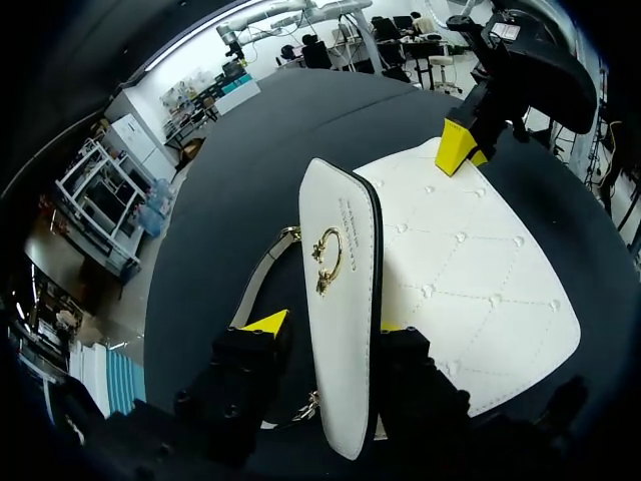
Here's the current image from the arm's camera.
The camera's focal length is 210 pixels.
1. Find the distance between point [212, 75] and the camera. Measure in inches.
129.0 inches
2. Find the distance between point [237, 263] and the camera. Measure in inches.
9.5 inches
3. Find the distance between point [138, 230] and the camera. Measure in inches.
103.0 inches
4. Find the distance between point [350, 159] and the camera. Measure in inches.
10.9 inches
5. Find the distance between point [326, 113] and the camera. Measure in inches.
16.2 inches
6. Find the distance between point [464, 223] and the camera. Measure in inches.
4.4 inches
